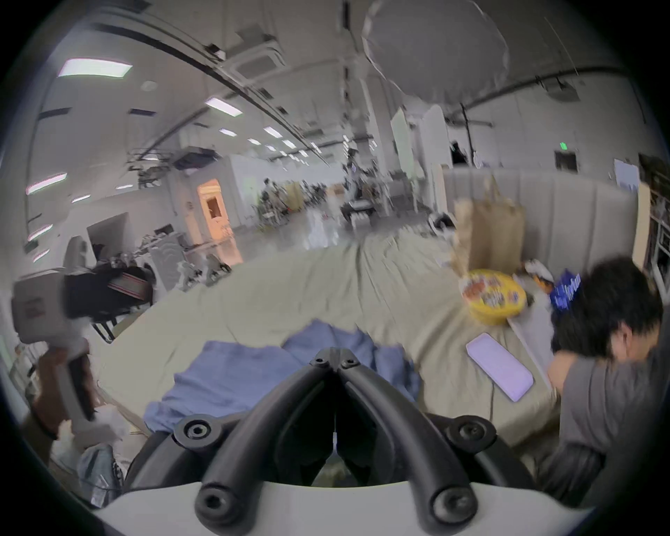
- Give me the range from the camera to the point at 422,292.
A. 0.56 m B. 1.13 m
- A
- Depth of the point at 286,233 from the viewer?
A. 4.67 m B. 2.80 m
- A
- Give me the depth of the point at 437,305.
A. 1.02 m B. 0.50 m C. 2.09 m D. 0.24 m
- B
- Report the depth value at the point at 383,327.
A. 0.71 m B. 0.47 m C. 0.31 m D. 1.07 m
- B
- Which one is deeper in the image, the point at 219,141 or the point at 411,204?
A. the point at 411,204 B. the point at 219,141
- B
